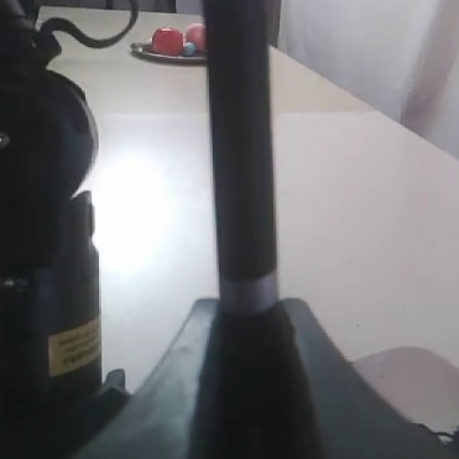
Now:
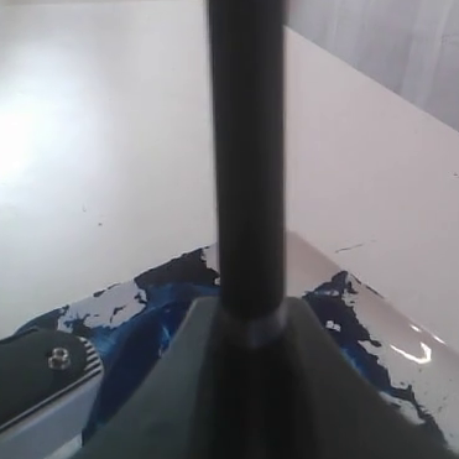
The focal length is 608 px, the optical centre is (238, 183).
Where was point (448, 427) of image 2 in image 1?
out of view
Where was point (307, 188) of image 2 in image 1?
[454, 311]
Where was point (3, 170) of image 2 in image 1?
[153, 264]
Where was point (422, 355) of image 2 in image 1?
out of view
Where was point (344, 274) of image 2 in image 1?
out of view
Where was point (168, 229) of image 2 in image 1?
hidden
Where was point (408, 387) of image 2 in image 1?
out of view
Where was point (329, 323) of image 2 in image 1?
out of view
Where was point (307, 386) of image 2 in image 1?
on the gripper
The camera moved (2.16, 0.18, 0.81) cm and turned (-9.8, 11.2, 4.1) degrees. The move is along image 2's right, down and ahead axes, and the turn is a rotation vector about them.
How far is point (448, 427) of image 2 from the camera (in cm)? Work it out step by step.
Match in image 1: out of view, so can't triangulate
Depth ≈ 34.7 cm
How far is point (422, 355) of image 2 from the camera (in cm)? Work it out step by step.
Match in image 1: out of view, so can't triangulate
Depth ≈ 40.2 cm
